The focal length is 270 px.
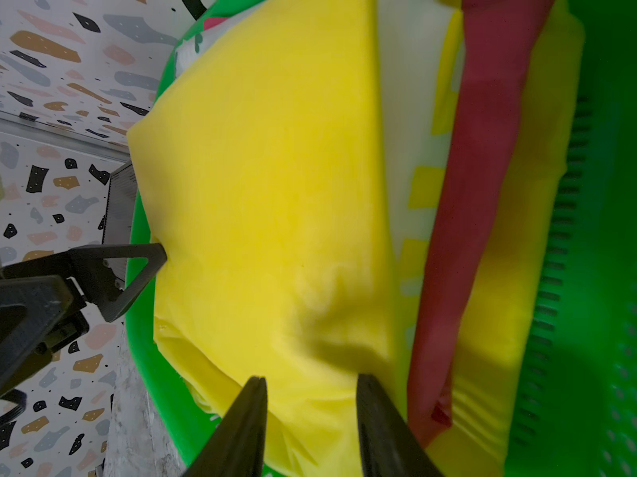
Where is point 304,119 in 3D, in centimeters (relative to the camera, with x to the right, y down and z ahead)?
(-0.5, -3.7, 8.7)

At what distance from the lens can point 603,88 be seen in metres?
0.12

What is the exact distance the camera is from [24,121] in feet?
1.64

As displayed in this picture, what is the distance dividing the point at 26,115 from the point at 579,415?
2.615ft

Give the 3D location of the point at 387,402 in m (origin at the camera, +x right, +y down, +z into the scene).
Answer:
(0.020, 0.045, 0.080)

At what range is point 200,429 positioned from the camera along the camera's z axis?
6.19 inches

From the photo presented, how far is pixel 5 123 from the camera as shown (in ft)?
1.59

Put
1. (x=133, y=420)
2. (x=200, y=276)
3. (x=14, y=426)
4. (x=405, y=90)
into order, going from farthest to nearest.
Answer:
1. (x=14, y=426)
2. (x=133, y=420)
3. (x=200, y=276)
4. (x=405, y=90)

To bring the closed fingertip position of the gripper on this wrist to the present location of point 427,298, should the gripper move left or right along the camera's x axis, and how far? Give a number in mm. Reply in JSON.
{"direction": "right", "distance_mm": 49}

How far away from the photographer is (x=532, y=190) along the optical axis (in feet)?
0.40

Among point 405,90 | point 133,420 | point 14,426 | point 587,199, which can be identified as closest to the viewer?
point 405,90

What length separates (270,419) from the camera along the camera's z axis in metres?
0.13

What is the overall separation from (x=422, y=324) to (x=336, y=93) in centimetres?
9.4

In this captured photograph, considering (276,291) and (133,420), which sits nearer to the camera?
(276,291)

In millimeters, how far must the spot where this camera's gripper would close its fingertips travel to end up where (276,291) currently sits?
37

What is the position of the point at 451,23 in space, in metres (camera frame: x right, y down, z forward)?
(0.036, -0.055, 0.073)

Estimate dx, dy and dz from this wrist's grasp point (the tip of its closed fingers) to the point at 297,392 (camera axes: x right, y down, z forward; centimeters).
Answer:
(-0.7, 1.0, 1.7)

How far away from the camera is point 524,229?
12.2cm

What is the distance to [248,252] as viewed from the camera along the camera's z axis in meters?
0.12

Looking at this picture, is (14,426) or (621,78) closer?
(621,78)

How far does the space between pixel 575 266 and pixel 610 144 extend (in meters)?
0.05

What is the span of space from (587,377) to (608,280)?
0.04 meters

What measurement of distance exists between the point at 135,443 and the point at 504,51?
70.3cm

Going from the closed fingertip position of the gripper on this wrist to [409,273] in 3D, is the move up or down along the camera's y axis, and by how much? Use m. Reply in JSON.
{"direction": "up", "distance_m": 0.039}

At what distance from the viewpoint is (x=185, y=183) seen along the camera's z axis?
0.489ft

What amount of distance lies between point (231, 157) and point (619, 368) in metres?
0.18

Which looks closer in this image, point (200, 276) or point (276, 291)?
point (276, 291)
